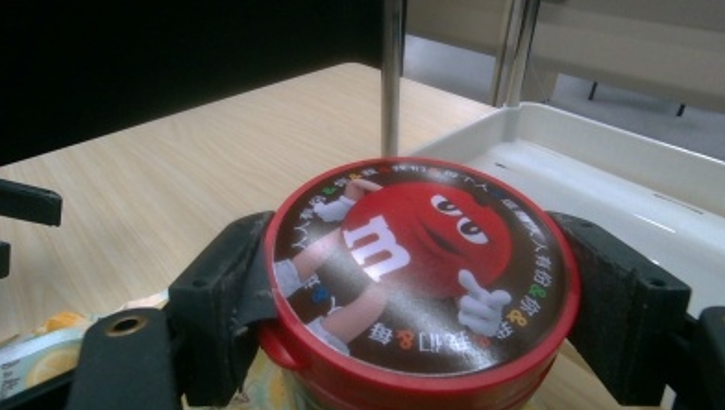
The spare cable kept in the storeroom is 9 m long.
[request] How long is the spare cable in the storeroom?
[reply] 9 m
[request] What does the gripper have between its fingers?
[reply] a round container with a red lid
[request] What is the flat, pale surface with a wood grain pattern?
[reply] It is a table top.
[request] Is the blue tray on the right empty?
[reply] The tray is white, not blue.
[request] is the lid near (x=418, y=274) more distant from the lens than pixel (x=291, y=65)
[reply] no
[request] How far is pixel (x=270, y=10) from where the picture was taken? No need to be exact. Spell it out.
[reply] eight hundred thirty-one millimetres
